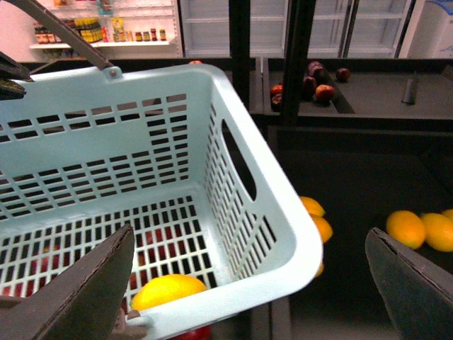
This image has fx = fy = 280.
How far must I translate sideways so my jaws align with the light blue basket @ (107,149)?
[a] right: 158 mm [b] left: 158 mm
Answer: b
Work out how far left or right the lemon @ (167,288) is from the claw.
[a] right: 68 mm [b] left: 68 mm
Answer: b
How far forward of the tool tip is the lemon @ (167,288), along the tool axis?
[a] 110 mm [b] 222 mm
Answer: a
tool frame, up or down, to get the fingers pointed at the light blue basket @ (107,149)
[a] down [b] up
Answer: a
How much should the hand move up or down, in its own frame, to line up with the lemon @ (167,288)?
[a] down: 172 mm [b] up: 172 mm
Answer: a
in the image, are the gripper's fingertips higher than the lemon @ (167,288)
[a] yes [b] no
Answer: a
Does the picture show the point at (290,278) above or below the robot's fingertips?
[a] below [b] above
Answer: a
